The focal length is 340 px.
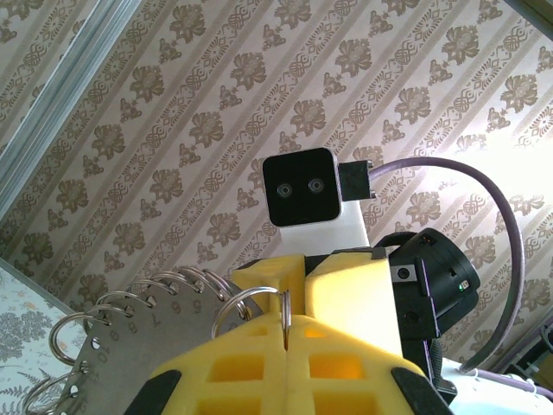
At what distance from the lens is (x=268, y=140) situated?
0.641 metres

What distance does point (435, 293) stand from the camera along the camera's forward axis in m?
0.226

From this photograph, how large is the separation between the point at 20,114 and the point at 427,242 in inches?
28.01

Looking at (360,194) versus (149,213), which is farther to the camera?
(149,213)

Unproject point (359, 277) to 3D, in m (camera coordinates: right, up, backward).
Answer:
(0.026, -0.022, -0.109)

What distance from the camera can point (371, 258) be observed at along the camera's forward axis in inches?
4.80

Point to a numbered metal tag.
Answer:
(130,341)

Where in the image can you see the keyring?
(251, 298)

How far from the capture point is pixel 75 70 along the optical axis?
2.027 feet

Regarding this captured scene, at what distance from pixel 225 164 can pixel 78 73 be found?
32.1 cm

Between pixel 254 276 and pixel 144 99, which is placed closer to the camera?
pixel 254 276

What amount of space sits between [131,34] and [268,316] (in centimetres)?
69.8

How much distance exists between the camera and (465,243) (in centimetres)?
65.3

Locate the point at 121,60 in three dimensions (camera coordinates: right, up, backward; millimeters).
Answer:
(-299, 278, -632)

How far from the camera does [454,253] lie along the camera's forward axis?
228 mm

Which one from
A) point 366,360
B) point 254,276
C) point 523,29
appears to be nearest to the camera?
point 366,360

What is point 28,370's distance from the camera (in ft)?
1.611

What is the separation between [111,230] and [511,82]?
32.06 inches

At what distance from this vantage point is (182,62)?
62.8 centimetres
